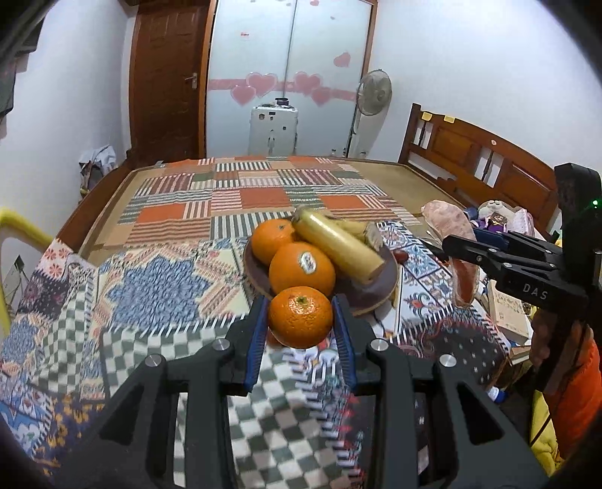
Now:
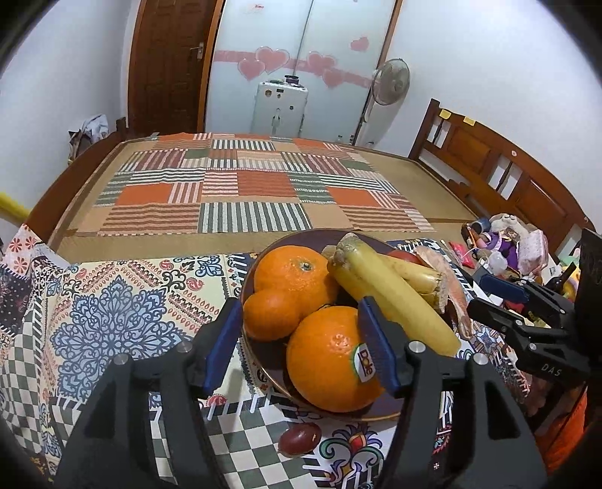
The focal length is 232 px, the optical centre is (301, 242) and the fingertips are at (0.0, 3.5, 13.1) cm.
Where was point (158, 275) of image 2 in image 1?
[188, 251]
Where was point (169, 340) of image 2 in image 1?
[197, 284]
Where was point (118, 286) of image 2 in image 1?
[159, 259]
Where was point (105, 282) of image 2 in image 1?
[149, 259]
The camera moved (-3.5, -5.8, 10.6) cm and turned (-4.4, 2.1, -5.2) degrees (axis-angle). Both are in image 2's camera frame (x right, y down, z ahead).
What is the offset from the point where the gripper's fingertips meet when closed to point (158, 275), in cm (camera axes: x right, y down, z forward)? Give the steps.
Same point in image 1: (188, 251)
Lens distortion: too large to triangulate
Depth by eye ≈ 19.1 cm
Right of the camera ≈ -13.8 cm
Down from the camera ≈ 3.1 cm
From the fingertips = (right, down, depth) − fingertips = (-13.8, 3.1, 19.1) − (0.0, 3.5, 13.1) = (-13.8, -0.4, 6.0) cm
If I closed now, would that point be between the fingertips? no
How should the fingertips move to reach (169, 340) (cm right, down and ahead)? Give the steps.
Same point in image 1: (197, 284)
Lens distortion: too large to triangulate
Depth by eye ≈ 14.9 cm
Right of the camera ≈ -10.4 cm
Down from the camera ≈ 7.7 cm
From the fingertips = (right, down, depth) − fingertips = (-10.4, 7.7, 14.9) − (0.0, 3.5, 13.1) = (-10.4, 4.2, 1.8) cm
If I closed now, would that point be between the fingertips? no
